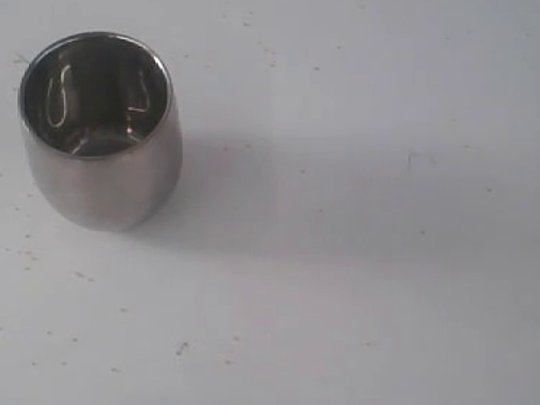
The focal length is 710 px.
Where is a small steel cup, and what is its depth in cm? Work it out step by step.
Position in the image: (97, 103)
Edge pixels: (83, 33), (119, 230)
Span in the image = sqrt((119 - 83)^2 + (230 - 33)^2) = 200 px
Physical span ≈ 9.1 cm
Depth = focal length * physical span / span in the image = 710 * 9.1 / 200 = 32.3 cm
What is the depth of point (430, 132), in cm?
38.9
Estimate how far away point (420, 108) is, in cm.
39.6
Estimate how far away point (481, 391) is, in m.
0.332
